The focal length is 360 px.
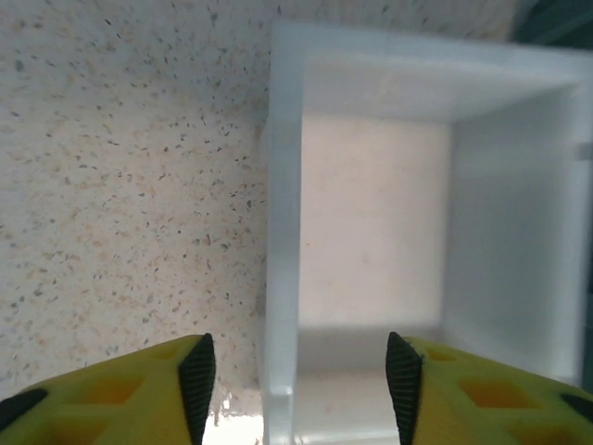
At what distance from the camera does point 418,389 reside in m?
0.071

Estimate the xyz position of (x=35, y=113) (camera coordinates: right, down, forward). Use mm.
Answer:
(-126, -52, 172)

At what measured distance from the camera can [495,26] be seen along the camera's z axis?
8.13 inches

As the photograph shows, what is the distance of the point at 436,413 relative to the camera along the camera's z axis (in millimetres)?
62

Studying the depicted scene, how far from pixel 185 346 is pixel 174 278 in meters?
0.115

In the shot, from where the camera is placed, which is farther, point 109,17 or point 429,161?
point 429,161

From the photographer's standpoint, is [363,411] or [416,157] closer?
[363,411]

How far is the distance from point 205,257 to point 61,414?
135 millimetres

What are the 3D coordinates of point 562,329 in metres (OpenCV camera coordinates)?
(0.103, 0.042, 0.138)

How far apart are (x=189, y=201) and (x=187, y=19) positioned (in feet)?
0.302

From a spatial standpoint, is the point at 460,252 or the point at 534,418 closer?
the point at 534,418

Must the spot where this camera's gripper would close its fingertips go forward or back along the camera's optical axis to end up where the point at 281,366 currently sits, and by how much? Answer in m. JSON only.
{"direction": "forward", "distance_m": 0.028}

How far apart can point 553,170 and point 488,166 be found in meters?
0.039

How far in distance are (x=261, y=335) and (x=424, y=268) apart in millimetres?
101

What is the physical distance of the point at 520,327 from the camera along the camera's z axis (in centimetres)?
15.4

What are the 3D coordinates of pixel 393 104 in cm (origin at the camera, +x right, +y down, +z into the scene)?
(4.6, -5.6, 17.0)

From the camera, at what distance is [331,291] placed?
201mm

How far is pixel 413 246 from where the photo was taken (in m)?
0.207

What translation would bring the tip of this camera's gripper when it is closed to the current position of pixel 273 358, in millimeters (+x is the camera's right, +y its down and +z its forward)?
(-9, 11, 27)

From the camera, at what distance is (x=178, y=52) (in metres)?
0.181

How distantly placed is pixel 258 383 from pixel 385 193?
127 millimetres

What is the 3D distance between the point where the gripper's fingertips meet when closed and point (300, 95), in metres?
0.078

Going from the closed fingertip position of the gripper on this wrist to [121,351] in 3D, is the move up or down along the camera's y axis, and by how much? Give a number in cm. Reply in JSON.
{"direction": "down", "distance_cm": 3.3}

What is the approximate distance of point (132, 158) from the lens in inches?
7.12

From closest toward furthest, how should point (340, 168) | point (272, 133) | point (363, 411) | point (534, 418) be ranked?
point (534, 418) → point (272, 133) → point (363, 411) → point (340, 168)

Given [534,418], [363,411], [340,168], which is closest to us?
[534,418]

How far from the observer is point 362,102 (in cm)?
17.0
